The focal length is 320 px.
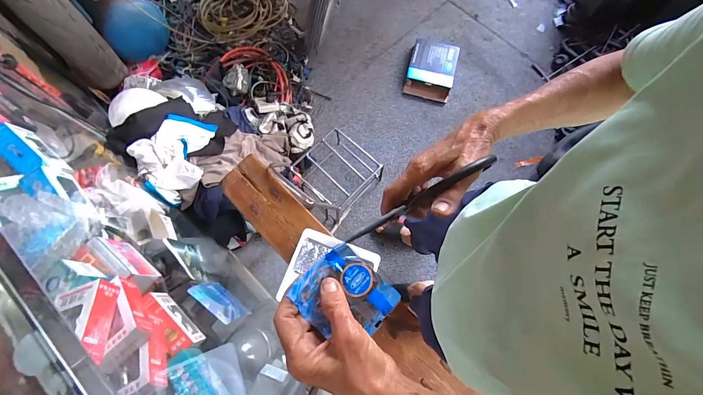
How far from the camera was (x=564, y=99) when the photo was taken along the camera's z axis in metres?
0.350

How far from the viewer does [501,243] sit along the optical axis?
1.088 feet

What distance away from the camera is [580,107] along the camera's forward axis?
35.8 centimetres

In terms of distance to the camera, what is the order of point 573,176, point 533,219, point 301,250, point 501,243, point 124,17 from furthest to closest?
point 124,17 > point 301,250 > point 501,243 > point 533,219 > point 573,176

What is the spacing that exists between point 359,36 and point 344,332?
5.555 feet

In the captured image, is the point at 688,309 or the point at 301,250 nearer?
the point at 688,309

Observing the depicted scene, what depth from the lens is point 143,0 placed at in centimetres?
135.0

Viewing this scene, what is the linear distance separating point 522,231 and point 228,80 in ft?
4.686

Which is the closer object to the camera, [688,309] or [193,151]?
[688,309]

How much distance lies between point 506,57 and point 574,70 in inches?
59.48

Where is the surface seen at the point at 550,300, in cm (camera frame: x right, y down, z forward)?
(16.6, 8.6, 26.8)

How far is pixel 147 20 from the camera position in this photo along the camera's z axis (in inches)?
54.45

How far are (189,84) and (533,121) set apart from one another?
51.60 inches

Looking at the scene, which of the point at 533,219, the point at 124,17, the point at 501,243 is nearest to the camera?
the point at 533,219

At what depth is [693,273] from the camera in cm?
17.9

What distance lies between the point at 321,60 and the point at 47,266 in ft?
4.642

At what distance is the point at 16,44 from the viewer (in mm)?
1127

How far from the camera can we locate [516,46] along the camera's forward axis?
1.682 meters

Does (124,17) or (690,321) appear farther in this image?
(124,17)

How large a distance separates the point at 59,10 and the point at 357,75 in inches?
44.79

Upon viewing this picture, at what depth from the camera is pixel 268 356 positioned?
2.555 feet

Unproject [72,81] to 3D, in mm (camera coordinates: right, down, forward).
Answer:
(-1157, -482, 1331)

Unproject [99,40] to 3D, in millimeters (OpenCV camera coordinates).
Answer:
(-951, -593, 1212)
